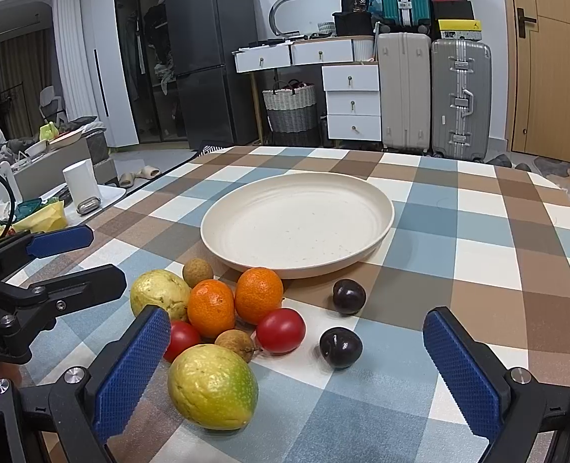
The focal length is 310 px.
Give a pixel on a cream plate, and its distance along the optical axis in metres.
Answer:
[222, 223], 0.356 metres

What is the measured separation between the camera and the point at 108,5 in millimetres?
2251

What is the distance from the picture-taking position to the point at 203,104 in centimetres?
231.1

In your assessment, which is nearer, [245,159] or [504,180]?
[504,180]

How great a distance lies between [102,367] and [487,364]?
10.8 cm

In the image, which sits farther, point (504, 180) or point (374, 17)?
point (374, 17)

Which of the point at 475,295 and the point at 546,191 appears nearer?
the point at 475,295

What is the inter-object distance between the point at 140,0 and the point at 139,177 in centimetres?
185.2

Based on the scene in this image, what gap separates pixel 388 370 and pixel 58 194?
46.20 inches

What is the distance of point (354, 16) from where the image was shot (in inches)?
61.58

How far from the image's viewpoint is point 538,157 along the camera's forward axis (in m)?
1.667

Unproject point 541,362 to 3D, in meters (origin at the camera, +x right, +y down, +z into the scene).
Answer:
(0.181, 0.096, 0.146)

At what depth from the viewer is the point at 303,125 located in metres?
2.152

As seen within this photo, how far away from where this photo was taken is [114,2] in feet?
7.230

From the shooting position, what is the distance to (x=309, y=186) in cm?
42.0

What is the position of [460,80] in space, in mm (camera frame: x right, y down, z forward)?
(1004, -866, 1398)

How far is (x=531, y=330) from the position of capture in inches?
6.79

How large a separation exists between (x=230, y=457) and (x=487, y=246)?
0.301 m
